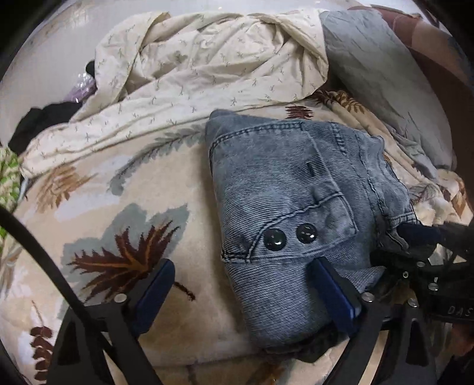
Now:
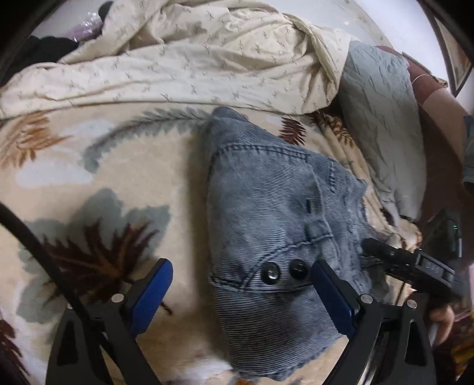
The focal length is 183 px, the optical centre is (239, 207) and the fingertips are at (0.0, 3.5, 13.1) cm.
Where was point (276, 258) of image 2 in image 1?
[280, 224]
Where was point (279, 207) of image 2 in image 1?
[278, 177]
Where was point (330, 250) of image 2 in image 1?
[340, 208]
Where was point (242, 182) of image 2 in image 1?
[235, 163]
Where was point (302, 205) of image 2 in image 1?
[304, 169]
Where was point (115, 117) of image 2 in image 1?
[131, 150]
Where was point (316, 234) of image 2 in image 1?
[323, 195]
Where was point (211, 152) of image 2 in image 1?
[209, 148]
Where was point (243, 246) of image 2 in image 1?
[243, 217]
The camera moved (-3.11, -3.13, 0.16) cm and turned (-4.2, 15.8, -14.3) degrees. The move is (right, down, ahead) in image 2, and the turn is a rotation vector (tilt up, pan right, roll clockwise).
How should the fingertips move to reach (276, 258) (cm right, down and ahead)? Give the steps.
In image 1: (280, 224)
Lens distortion: small
Corrected for the turn = (280, 224) rotated by (4.2, -15.8, 14.3) degrees = (226, 214)
Shift in x = 226 - 276 = -50 px
Pixels from centre = 226 - 239 = -13 px
Depth = (focal length × move right - pixels from centre × move ahead) / shift = (183 × (-3.11) - (-13) × 0.16) / (-50) = (-569.13 - (-2.08)) / (-50) = -567.05 / (-50) = 11.3 cm
Right of the camera = (x - centre x) × depth / focal length = (276 - 239) × 11.3 / 183 = 2.3 cm
Down from the camera = (y - centre y) × depth / focal length = (258 - 207) × 11.3 / 183 = 3.1 cm
Offset = (right, down, depth) - fingertips = (2.3, 3.1, 11.3) - (0.0, 3.5, 13.1) = (2.3, -0.4, -1.8) cm
Is that point where the fingertips would close? maybe
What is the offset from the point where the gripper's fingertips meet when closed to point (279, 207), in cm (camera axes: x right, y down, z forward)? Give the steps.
In image 1: (278, 177)
Lens distortion: small
Corrected for the turn = (278, 177) rotated by (4.2, -15.8, 14.3) degrees = (235, 168)
Shift in x = 235 - 279 = -44 px
Pixels from centre = 235 - 239 = -4 px
Depth = (focal length × move right - pixels from centre × move ahead) / shift = (183 × (-3.11) - (-4) × 0.16) / (-44) = (-569.13 - (-0.64)) / (-44) = -568.49 / (-44) = 12.9 cm
Right of the camera = (x - centre x) × depth / focal length = (279 - 239) × 12.9 / 183 = 2.8 cm
Down from the camera = (y - centre y) × depth / focal length = (207 - 207) × 12.9 / 183 = 0.0 cm
Offset = (right, down, depth) - fingertips = (2.8, 0.0, 12.9) - (0.0, 3.5, 13.1) = (2.8, -3.5, -0.2) cm
Is that point where the fingertips would close? no
